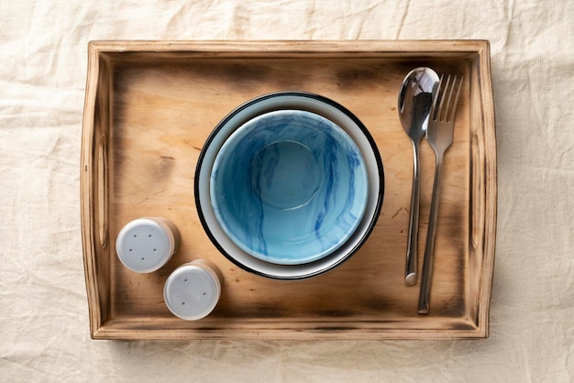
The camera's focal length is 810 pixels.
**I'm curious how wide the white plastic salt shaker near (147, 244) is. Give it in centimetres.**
4 centimetres

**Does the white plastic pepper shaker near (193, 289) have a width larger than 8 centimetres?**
no

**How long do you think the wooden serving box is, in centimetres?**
35 centimetres

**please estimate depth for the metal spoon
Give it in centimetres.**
68 centimetres

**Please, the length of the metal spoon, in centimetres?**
18 centimetres

